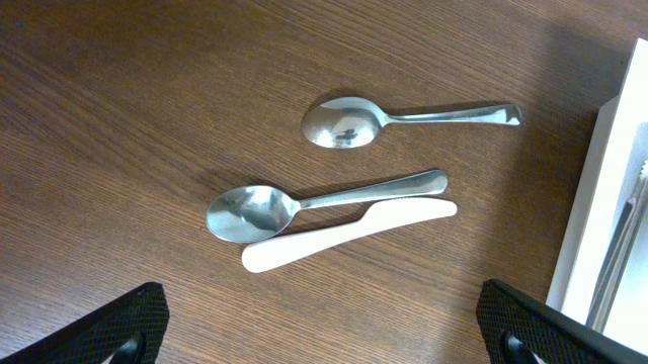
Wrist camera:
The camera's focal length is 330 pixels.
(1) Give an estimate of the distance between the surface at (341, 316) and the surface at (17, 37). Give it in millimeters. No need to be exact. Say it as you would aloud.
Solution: Three hundred thirty-two millimetres.
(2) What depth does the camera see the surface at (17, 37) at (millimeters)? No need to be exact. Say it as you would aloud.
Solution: Two hundred fifty-four millimetres.
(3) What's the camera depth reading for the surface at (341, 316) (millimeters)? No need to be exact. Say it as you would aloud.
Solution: Two hundred fifty millimetres.
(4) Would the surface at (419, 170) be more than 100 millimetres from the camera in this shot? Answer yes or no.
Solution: Yes.
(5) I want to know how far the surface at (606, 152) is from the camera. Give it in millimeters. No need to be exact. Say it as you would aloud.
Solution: Two hundred thirty-four millimetres.
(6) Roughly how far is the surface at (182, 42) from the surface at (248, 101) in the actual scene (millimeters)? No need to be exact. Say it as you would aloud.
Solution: Seventy-three millimetres.
